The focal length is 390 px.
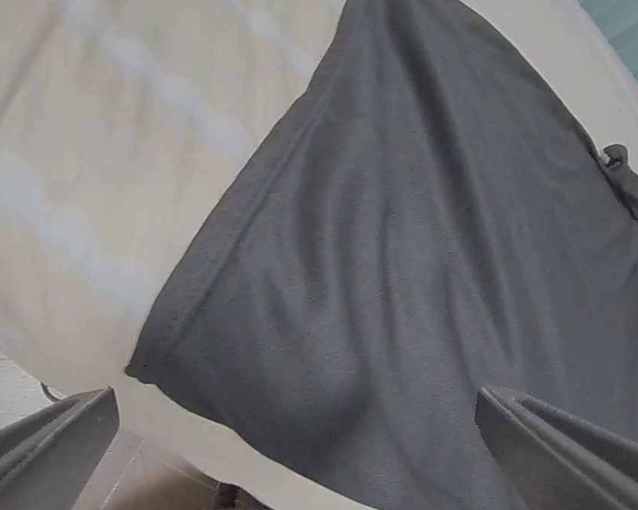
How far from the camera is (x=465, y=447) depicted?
19.1cm

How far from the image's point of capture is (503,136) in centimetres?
29.7

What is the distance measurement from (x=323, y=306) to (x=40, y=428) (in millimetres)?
114

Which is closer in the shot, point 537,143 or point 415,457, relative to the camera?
point 415,457

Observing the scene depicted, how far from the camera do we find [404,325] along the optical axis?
186 mm

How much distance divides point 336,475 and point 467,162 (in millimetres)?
204

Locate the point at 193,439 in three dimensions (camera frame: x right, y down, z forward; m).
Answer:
(-0.057, 0.086, 0.171)

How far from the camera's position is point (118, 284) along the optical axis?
132 mm

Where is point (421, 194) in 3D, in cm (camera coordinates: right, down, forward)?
(5.8, -3.3, 21.8)

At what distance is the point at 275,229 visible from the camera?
0.16 metres

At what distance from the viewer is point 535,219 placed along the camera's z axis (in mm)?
289

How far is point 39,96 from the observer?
0.406ft

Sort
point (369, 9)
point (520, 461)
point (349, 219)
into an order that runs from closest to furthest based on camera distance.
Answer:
point (520, 461), point (349, 219), point (369, 9)

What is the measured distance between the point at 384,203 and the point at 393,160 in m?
0.03

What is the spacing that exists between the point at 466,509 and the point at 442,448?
4.7 cm

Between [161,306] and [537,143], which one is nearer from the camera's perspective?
[161,306]

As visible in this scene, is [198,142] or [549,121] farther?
[549,121]

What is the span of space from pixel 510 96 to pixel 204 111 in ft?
1.00

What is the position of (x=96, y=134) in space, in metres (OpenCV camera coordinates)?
(-0.086, -0.045, 0.134)

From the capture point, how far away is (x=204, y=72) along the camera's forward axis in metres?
0.17

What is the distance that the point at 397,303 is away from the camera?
186 mm

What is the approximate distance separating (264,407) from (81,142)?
123 millimetres

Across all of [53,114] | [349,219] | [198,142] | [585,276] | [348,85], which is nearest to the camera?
[53,114]
